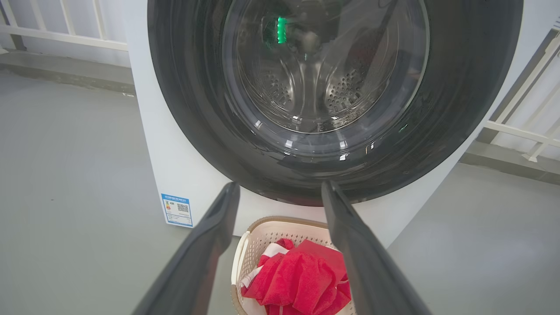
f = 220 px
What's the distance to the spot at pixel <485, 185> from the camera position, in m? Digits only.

1.074

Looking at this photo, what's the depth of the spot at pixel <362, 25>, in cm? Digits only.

29.9

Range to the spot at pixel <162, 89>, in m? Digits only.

0.334

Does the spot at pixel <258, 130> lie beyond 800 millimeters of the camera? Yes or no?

No.

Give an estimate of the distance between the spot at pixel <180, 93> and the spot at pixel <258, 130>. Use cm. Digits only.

14.3

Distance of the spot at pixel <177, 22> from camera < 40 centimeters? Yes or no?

Yes.

